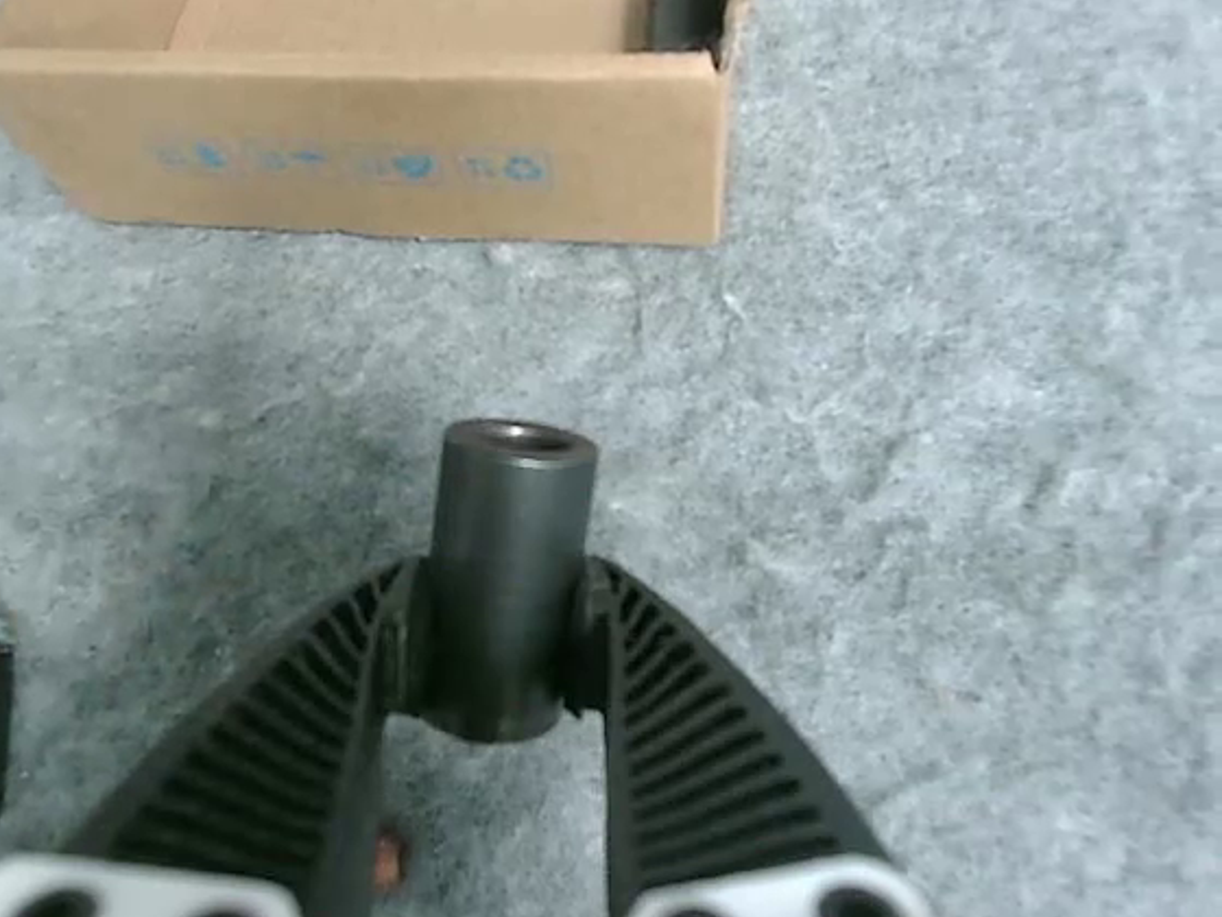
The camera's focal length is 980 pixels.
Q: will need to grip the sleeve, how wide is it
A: 0.017 m
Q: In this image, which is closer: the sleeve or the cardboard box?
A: the sleeve
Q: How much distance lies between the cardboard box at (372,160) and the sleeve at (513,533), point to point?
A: 0.108 m
